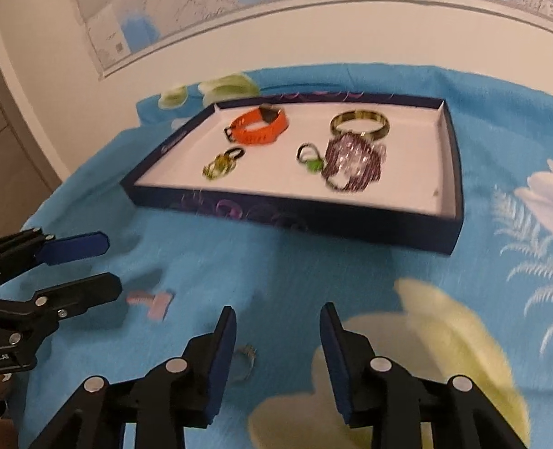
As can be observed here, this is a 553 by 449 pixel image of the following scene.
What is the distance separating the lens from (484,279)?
0.126 m

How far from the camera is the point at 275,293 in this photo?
0.159 meters

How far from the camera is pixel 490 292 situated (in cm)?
12.0

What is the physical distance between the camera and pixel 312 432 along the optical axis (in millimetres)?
98

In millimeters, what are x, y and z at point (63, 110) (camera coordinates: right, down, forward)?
(-760, -429, 727)

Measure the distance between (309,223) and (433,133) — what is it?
177mm

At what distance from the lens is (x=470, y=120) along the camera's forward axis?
0.242 meters

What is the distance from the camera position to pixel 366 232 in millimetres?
161

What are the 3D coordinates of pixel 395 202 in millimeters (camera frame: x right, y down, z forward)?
(85, -17, 187)

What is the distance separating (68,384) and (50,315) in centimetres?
8.2

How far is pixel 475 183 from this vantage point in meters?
0.181

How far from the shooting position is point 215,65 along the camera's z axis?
1.386 ft

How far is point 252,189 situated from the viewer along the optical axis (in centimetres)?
23.7

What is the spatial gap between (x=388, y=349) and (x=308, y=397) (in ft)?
0.148

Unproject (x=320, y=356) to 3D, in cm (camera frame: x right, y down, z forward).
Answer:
(2.2, 6.5, 12.5)

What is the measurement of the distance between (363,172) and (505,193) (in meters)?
0.121

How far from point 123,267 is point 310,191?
0.167m

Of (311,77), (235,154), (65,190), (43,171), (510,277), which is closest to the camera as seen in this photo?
(510,277)

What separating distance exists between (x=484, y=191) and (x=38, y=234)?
0.353 meters

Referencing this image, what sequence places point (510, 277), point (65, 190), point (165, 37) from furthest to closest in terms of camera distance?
point (165, 37) > point (65, 190) > point (510, 277)

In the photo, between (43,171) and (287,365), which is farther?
(43,171)

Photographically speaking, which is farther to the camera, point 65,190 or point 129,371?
point 65,190

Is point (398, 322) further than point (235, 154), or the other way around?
point (235, 154)
